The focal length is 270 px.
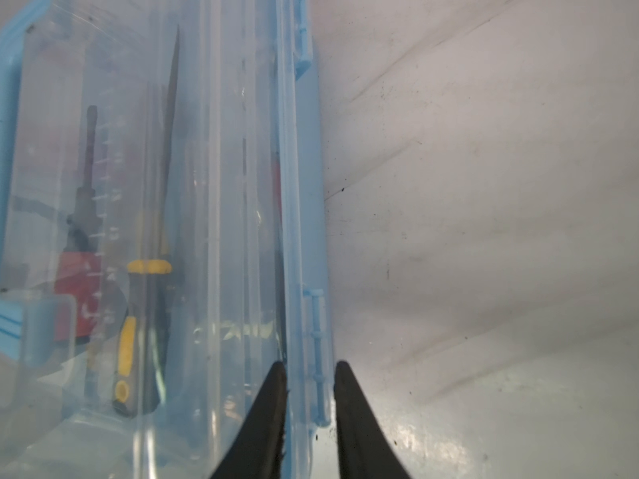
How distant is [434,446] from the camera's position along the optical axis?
157 millimetres

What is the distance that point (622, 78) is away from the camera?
0.141 meters

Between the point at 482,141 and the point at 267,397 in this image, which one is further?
the point at 482,141

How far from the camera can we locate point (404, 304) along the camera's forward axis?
0.166 metres

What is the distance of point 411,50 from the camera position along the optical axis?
0.174 meters

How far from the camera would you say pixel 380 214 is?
0.570ft

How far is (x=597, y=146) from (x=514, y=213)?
0.159ft

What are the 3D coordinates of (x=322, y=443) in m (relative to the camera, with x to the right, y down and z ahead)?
(0.001, 0.120, 0.176)

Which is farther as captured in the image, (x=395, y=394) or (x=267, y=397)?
(x=395, y=394)

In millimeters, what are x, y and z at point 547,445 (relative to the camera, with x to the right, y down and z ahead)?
(112, 94, 142)

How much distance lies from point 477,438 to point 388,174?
14.5cm

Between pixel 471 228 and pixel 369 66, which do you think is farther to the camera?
pixel 369 66

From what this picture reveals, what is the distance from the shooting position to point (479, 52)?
0.162m

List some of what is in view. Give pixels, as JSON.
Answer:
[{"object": "small blue rim clip", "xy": [314, 331]}, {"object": "long dark pointed shaft", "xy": [169, 124]}, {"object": "red-handled screwdriver", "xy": [75, 290]}]

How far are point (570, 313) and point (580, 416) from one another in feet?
0.147

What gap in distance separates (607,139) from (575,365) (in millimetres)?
107

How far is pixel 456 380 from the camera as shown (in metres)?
0.156

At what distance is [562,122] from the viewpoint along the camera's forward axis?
148 millimetres
